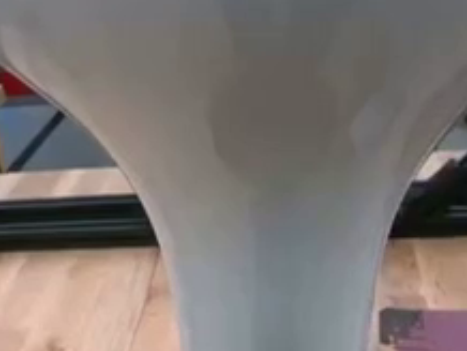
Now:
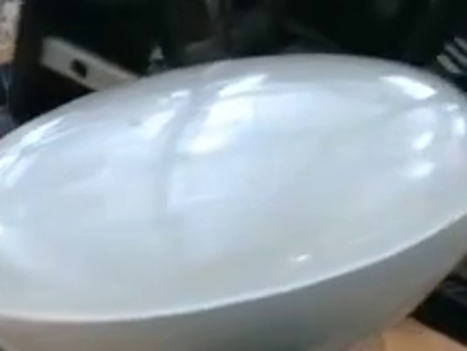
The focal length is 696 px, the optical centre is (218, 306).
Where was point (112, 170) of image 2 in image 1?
out of view
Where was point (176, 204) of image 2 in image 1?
out of view
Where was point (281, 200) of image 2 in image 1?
out of view
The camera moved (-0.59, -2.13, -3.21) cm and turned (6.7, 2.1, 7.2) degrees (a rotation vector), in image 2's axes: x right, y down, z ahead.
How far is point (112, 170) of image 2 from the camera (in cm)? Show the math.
Same point in image 1: out of view, so can't triangulate
Depth ≈ 11.0 cm
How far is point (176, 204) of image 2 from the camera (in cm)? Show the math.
Same point in image 1: out of view, so can't triangulate
Depth ≈ 10.2 cm
